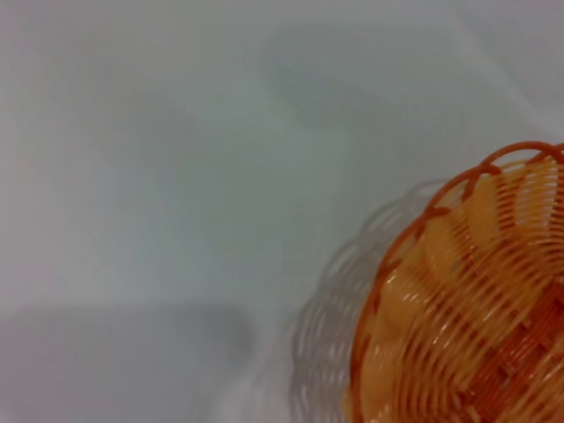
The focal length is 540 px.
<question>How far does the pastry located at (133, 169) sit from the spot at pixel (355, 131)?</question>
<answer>There isn't a pastry in this view.</answer>
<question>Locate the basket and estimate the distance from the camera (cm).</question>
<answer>(467, 300), 23.3 cm</answer>
